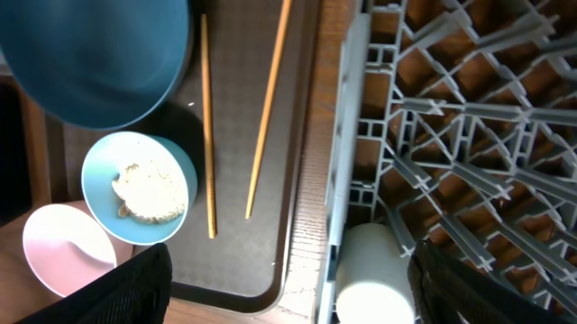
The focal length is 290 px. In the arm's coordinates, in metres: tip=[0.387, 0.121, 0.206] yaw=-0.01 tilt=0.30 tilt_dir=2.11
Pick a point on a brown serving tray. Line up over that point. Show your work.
Brown serving tray: pixel (236, 243)
Where the gripper would land: (319, 159)
Gap right in the picture ≈ -0.092 m
Gap up in the picture ≈ -0.103 m
Picture right, in the arm's axes = (cos(yaw), sin(yaw)) = (cos(-0.01), sin(-0.01)) = (1.000, -0.010)
Picture up, in the arm's axes = (-sin(yaw), cos(yaw)) = (0.010, 1.000)
Move = gap right × picture right + gap up × picture up = -0.092 × (1.000, -0.010) + (-0.103) × (0.010, 1.000) = (-0.093, -0.102) m
New position = tip + move = (0.387, 0.121) + (-0.093, -0.102) = (0.294, 0.019) m
Length of the move = √((-0.093)² + (-0.102)²) = 0.138 m
Already lined up (within 0.02 m)? 0.138 ≥ 0.02, so no
